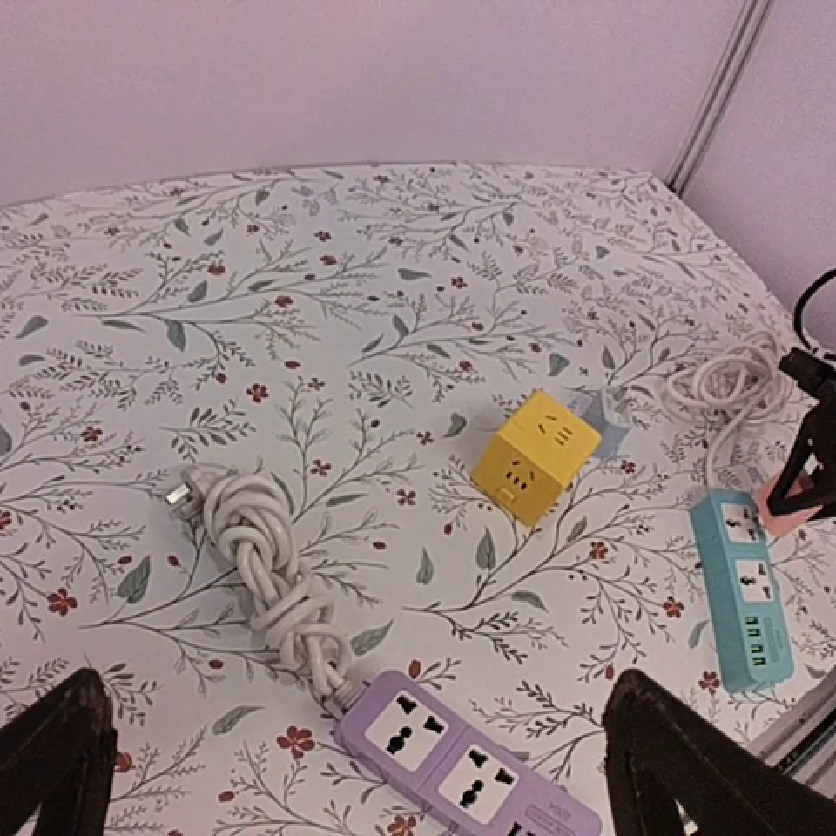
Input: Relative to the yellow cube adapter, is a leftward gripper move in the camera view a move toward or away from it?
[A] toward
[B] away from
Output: B
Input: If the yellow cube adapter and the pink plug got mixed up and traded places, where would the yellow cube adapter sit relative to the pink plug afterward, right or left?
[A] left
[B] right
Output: B
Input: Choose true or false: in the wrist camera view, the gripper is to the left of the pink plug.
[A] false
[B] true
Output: B
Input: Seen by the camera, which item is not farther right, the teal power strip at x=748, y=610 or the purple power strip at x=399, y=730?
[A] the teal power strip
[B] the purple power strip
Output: B
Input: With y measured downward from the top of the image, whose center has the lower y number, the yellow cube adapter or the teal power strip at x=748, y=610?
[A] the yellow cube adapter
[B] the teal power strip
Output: A
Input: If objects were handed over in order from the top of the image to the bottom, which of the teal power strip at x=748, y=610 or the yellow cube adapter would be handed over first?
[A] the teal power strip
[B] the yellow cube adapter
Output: B
